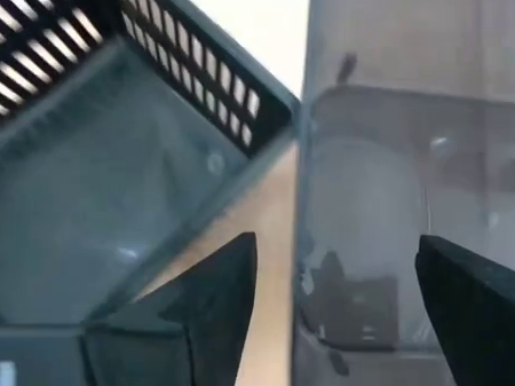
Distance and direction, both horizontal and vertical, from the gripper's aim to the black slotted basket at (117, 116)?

left: 8.9 cm and up: 2.7 cm

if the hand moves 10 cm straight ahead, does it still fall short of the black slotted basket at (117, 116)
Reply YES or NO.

NO

